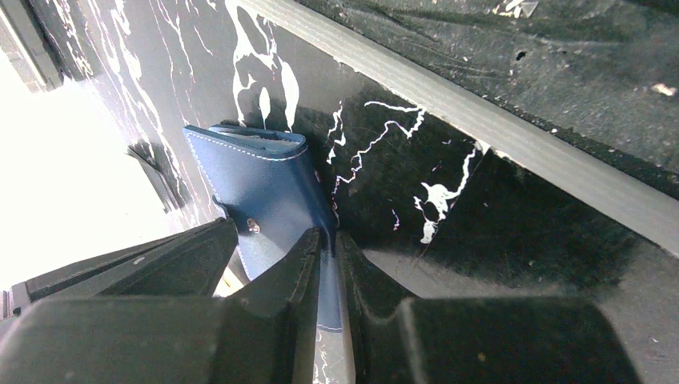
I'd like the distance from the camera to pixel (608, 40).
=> 2.6 in
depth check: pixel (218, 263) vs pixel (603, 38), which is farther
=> Pixel (218, 263)
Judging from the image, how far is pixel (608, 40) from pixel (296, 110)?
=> 3.5 in
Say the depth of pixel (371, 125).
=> 4.1 in
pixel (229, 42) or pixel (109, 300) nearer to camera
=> Pixel (109, 300)
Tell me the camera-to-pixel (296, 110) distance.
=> 5.0 in
